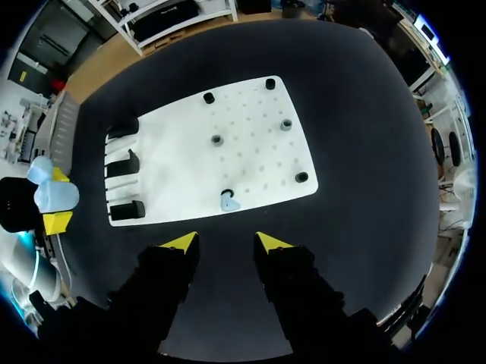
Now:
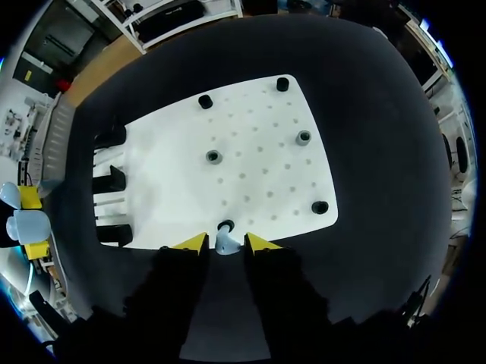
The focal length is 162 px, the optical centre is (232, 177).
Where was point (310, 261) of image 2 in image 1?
[298, 224]
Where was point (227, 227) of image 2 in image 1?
[229, 193]
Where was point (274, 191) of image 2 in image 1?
[265, 166]
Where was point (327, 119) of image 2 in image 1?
[307, 110]
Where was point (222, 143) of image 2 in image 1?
[222, 130]
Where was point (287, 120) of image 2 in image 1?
[274, 112]
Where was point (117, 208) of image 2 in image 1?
[130, 189]
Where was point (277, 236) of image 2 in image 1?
[268, 202]
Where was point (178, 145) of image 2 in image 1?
[186, 132]
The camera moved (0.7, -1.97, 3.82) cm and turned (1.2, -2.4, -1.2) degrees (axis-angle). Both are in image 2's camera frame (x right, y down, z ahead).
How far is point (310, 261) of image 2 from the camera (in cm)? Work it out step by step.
In image 1: (298, 224)
Lens distortion: too large to triangulate
Depth by eye ≈ 12.2 cm
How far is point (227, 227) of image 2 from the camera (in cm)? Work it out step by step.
In image 1: (229, 193)
Lens distortion: small
Corrected for the turn = (229, 193) rotated by (-1.2, 2.4, 1.2) degrees = (235, 196)
Disparity in y = 196 - 227 = -31 px
Pixels from centre = 196 - 177 = 19 px
Depth = (focal length × move down - pixels from centre × move ahead) / disparity = (162 × (-1.97) - 19 × 3.82) / (-31) = (-319.14 - 72.58) / (-31) = -391.72 / (-31) = 12.6 cm
